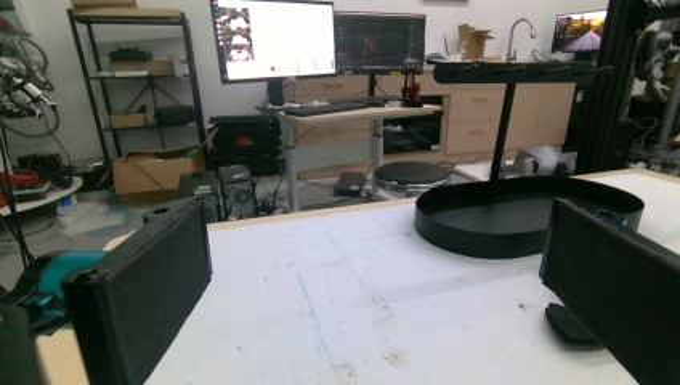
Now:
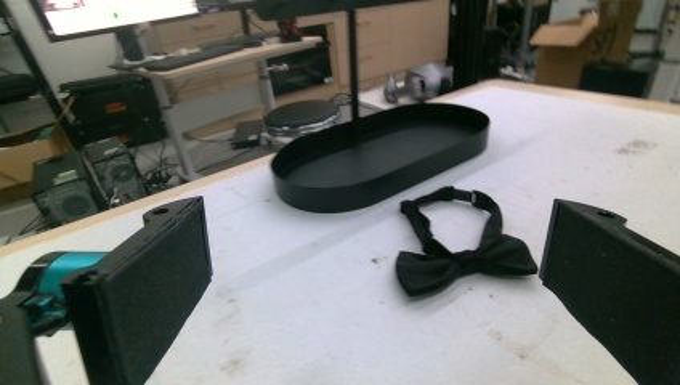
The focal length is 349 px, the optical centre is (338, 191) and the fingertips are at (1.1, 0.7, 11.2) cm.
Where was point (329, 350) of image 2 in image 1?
[484, 370]
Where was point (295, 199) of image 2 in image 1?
[437, 237]
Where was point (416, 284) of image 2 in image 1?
[576, 334]
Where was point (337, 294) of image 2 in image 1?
[486, 325]
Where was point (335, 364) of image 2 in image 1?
[493, 384]
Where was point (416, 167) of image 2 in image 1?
[558, 233]
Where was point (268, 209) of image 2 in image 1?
[409, 241]
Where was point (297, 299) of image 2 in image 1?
[447, 320]
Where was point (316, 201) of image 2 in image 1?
[458, 242]
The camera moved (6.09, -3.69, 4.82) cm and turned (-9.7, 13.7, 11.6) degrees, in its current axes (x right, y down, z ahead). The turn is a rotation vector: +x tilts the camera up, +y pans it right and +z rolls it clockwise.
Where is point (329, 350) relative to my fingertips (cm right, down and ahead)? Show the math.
Same point in image 1: (484, 370)
Lens distortion: small
Without the rotation = (484, 370) rotated by (9.7, -13.7, -11.6) degrees = (411, 271)
Shift in x = 411 - 329 = 82 px
Pixels from centre = 411 - 338 = 73 px
Depth = (focal length * move right - pixels from centre * move ahead) / shift = (349 * 6.09 - 73 * 4.82) / 82 = (2125.41 - 351.86) / 82 = 1773.55 / 82 = 21.6 cm
Right of the camera = (x - centre x) * depth / focal length = (329 - 338) * 21.6 / 349 = -0.6 cm
Down from the camera = (y - centre y) * depth / focal length = (350 - 191) * 21.6 / 349 = 9.8 cm
Offset = (right, down, depth) - fingertips = (-0.6, 9.8, 21.6) - (1.1, 0.7, 11.2) = (-1.7, 9.1, 10.4) cm
Between the fingers? no
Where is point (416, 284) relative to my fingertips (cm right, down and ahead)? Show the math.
Same point in image 1: (576, 334)
Lens distortion: small
Without the rotation = (576, 334) rotated by (9.7, -13.7, -11.6) degrees = (477, 222)
Shift in y = 222 - 284 = -62 px
Pixels from centre = 222 - 191 = 31 px
Depth = (focal length * move down - pixels from centre * move ahead) / shift = (349 * (-3.69) - 31 * 4.82) / (-62) = (-1287.81 - 149.42) / (-62) = -1437.23 / (-62) = 23.2 cm
Right of the camera = (x - centre x) * depth / focal length = (416 - 338) * 23.2 / 349 = 5.2 cm
Down from the camera = (y - centre y) * depth / focal length = (284 - 191) * 23.2 / 349 = 6.2 cm
Offset = (right, down, depth) - fingertips = (5.2, 6.2, 23.2) - (1.1, 0.7, 11.2) = (4.1, 5.5, 12.0) cm
Between the fingers? no
